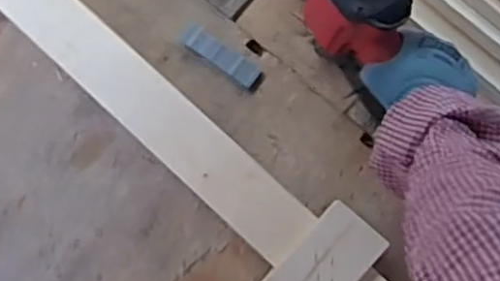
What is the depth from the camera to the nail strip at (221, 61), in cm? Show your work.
Edge pixels: (184, 31), (259, 83)
Real size across the line of sight: about 11.0 cm
Apparent size = sqrt((259 - 184)^2 + (83 - 31)^2) = 91 px
Focal length: about 680 px
Distance = focal length * real size / apparent size = 680 * 11.0 / 91 = 82.2 cm
